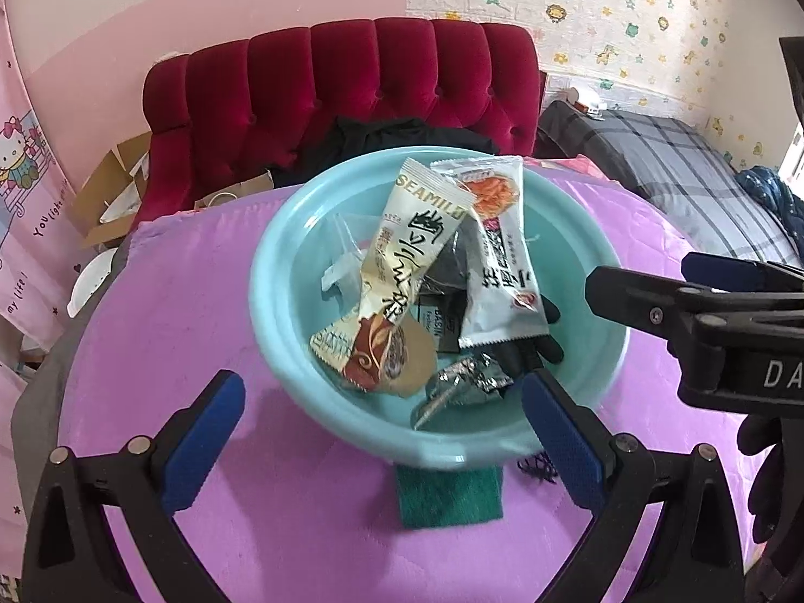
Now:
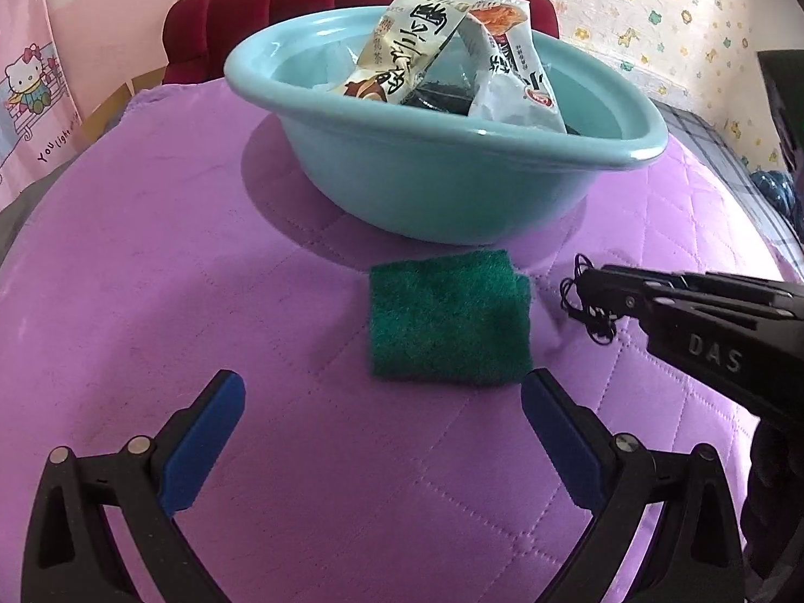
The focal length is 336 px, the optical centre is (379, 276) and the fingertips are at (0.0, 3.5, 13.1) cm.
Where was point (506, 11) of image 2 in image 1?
[500, 185]
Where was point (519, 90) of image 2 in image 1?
[508, 301]
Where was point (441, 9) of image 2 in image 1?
[437, 218]
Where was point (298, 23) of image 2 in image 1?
[297, 202]
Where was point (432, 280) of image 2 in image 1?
[438, 482]
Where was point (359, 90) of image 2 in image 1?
[371, 329]
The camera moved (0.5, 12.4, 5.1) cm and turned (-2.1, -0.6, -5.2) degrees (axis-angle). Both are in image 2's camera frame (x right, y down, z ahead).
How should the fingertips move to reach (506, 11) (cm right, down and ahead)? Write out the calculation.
In image 1: (500, 185)
Lens distortion: too large to triangulate
Depth by eye ≈ 17.1 cm
Right of the camera ≈ 9.1 cm
Down from the camera ≈ -19.1 cm
Offset = (right, down, depth) - fingertips = (9.1, -19.1, 17.1) - (0.0, 3.5, 13.1) = (9.1, -22.6, 4.0) cm
Would closing now pinch that exact spot? no
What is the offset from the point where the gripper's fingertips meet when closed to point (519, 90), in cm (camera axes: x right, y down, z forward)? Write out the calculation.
In image 1: (508, 301)
Lens distortion: too large to triangulate
Depth by eye ≈ 15.9 cm
Right of the camera ≈ 8.0 cm
Down from the camera ≈ -10.7 cm
Offset = (right, down, depth) - fingertips = (8.0, -10.7, 15.9) - (0.0, 3.5, 13.1) = (8.0, -14.2, 2.8) cm
Would closing now pinch that exact spot? no
